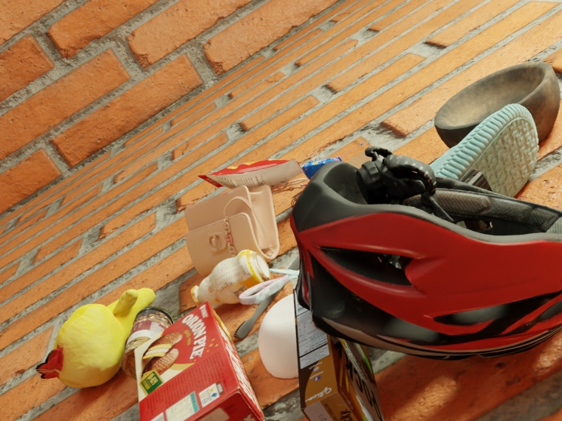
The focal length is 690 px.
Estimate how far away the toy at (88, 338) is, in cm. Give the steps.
Edges: (128, 289), (70, 386)
Physical span ~ 16.2 cm
Span in pixels = sqrt((128 - 70)**2 + (386 - 289)**2) = 113 px
Distance from the camera = focal length * physical span / span in pixels = 690 * 16.2 / 113 = 98.9 cm
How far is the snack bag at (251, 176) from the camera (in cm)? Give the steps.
Edges: (199, 176), (302, 171)
Physical span ~ 15.8 cm
Span in pixels = sqrt((302 - 199)**2 + (176 - 171)**2) = 103 px
Distance from the camera = focal length * physical span / span in pixels = 690 * 15.8 / 103 = 105.8 cm
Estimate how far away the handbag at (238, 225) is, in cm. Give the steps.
Edges: (185, 239), (275, 219)
Physical span ~ 14.2 cm
Span in pixels = sqrt((275 - 185)**2 + (239 - 219)**2) = 92 px
Distance from the camera = focal length * physical span / span in pixels = 690 * 14.2 / 92 = 106.5 cm
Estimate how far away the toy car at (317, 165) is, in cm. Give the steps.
Edges: (303, 172), (363, 143)
Physical span ~ 10.7 cm
Span in pixels = sqrt((363 - 303)**2 + (172 - 143)**2) = 67 px
Distance from the camera = focal length * physical span / span in pixels = 690 * 10.7 / 67 = 110.2 cm
